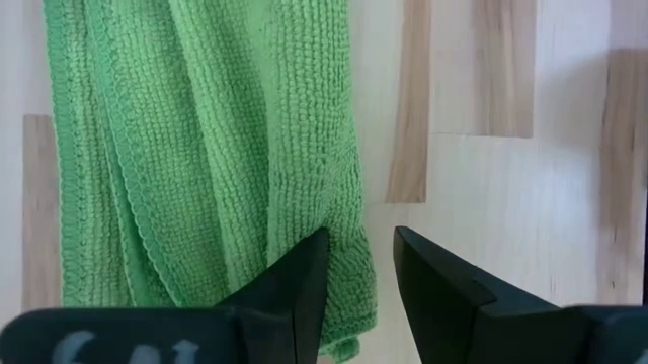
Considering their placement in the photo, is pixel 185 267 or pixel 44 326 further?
pixel 185 267

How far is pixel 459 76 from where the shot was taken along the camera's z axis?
119 millimetres

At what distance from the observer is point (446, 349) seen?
68 mm

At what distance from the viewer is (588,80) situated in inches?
4.97

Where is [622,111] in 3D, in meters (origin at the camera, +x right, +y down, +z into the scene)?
(0.118, -0.030, 0.129)

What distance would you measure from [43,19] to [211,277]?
0.317ft

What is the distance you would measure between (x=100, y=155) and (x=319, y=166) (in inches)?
2.78

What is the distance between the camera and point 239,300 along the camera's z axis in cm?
6.0

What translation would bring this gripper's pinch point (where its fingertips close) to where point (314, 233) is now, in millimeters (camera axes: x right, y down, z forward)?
(-14, -5, -10)

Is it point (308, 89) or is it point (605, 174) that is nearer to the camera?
point (308, 89)

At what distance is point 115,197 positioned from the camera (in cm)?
10.4

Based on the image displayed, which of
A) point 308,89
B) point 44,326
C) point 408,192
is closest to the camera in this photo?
point 44,326

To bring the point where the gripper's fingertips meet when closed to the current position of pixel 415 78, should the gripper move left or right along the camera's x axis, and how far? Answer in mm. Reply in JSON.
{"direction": "right", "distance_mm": 22}

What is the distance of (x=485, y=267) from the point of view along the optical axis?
0.406ft

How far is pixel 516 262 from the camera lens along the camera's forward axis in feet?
0.412

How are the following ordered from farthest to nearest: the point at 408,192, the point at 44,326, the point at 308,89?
the point at 408,192
the point at 308,89
the point at 44,326

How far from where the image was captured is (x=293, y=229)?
4.05 inches

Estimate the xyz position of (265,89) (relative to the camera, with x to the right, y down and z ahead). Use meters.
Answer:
(-0.019, -0.030, 0.102)

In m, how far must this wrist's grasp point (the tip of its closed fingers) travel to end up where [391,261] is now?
0.018

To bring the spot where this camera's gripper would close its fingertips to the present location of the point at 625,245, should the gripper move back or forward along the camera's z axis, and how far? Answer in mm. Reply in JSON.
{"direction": "forward", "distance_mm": 23}

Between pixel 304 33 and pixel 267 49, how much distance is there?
12 millimetres

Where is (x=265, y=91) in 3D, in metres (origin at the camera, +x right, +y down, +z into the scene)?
(-0.019, -0.029, 0.102)

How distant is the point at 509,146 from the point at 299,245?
3.50 inches

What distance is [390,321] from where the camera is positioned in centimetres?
12.0

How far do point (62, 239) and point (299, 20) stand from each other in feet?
0.330

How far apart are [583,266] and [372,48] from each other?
0.120 m
